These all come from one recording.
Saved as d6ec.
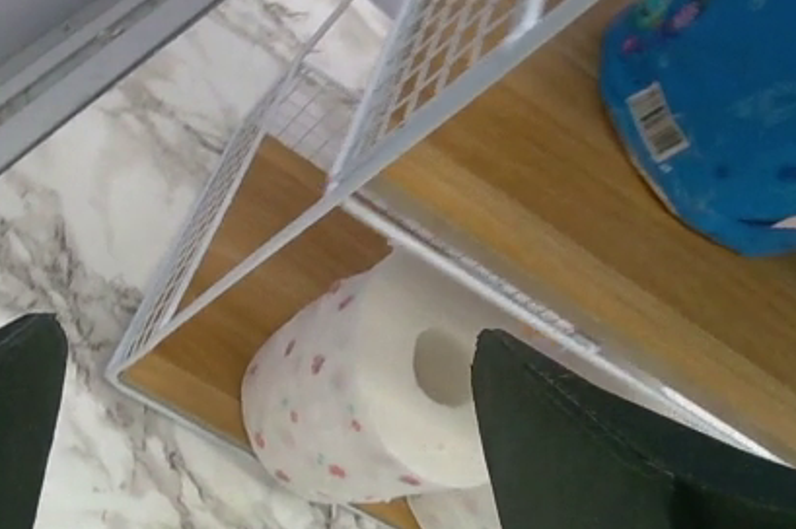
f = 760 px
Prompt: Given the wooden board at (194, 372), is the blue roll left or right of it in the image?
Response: right

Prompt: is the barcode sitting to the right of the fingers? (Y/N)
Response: Y

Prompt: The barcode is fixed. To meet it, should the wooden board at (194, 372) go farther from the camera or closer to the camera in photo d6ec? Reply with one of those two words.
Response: closer

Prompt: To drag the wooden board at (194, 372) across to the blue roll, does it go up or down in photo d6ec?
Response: up

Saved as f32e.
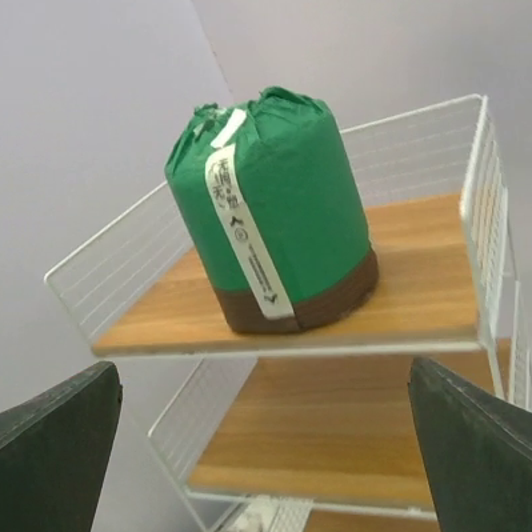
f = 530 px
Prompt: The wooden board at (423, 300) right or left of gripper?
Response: right

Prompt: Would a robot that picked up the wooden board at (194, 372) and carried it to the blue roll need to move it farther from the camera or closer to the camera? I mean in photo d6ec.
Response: closer

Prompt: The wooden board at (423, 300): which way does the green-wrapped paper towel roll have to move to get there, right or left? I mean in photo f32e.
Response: right

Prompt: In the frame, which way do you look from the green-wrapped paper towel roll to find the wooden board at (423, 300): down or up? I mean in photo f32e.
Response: down

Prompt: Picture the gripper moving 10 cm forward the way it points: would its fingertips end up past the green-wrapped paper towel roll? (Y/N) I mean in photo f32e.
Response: N

